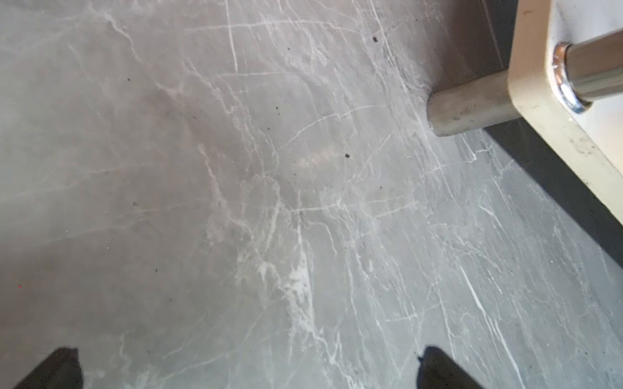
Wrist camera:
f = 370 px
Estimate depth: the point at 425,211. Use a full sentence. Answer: The point at 425,211 lies at roughly 0.22 m from the camera.
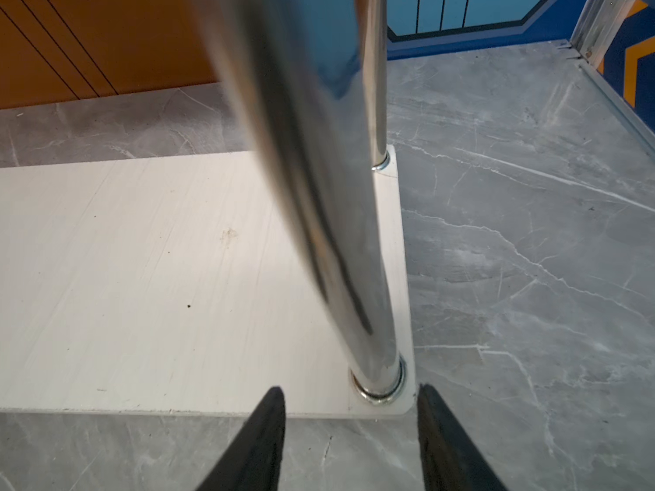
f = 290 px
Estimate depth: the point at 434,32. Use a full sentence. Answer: The point at 434,32 lies at roughly 0.44 m from the camera.
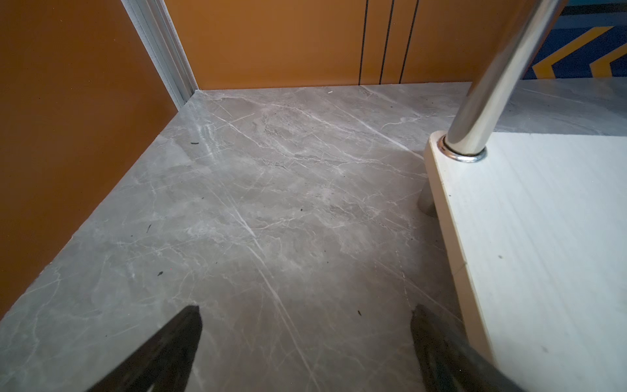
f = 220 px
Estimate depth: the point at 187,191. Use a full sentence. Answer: The point at 187,191 lies at roughly 0.25 m from the camera.
